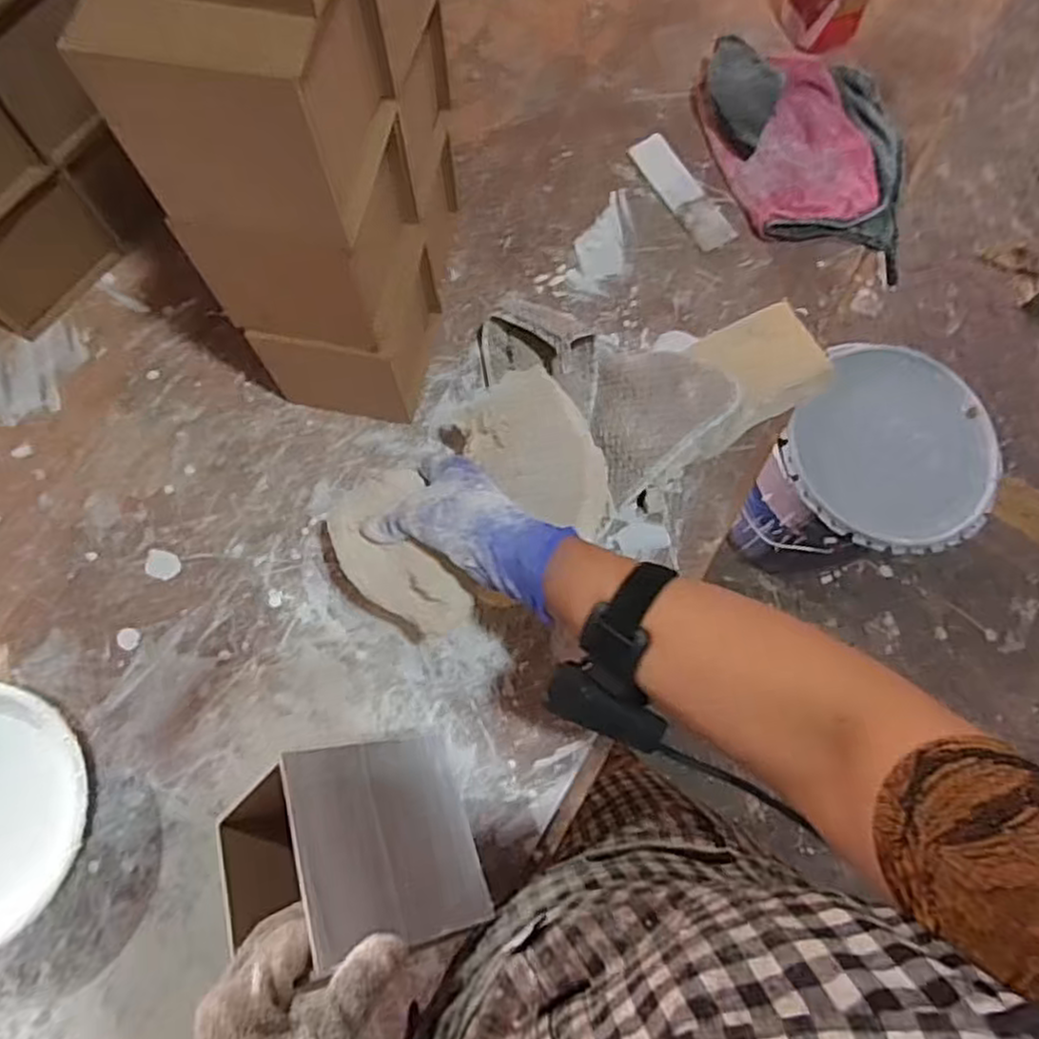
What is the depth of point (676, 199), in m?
0.691
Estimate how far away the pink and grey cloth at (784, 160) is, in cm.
69.0
